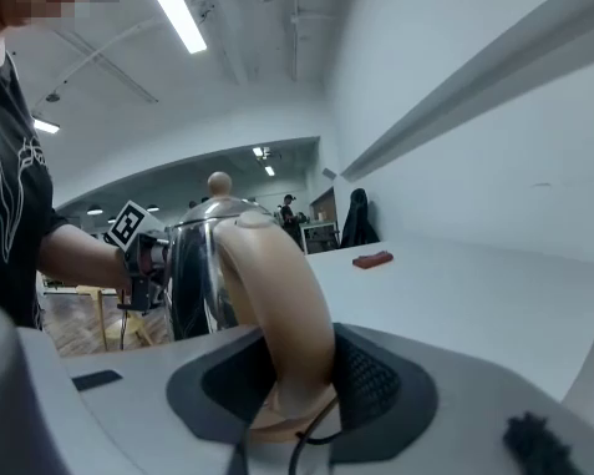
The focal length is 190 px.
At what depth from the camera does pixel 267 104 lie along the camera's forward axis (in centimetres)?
267.4

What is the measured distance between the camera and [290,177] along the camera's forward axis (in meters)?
4.941

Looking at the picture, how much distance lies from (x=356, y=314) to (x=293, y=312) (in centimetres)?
33.4

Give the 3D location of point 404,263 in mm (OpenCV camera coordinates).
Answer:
(396, 101, 638)

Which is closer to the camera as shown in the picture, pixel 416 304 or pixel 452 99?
pixel 416 304

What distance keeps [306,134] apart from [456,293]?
299.0cm

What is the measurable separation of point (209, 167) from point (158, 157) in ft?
6.869

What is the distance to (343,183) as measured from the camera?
2.869 metres

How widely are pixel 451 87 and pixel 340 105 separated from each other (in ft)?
5.865

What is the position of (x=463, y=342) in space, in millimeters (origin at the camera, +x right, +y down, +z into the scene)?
(251, 164, 208)

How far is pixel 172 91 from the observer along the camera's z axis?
8.394 ft

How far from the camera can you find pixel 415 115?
36.08 inches

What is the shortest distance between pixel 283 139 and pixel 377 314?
9.702 feet

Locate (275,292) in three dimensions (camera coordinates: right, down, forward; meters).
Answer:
(-0.010, 0.026, 0.088)

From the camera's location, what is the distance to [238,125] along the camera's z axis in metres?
2.694

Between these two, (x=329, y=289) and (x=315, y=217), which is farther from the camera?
(x=315, y=217)

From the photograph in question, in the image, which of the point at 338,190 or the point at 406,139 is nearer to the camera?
the point at 406,139

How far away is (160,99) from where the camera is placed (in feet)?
8.445

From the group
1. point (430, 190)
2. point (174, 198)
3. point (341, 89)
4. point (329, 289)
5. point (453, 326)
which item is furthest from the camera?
point (174, 198)

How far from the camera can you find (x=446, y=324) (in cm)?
26.2

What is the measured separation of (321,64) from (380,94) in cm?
191.8

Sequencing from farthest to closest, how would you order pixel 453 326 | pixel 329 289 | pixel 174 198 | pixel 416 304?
pixel 174 198 → pixel 329 289 → pixel 416 304 → pixel 453 326

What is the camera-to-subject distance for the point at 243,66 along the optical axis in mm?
2168
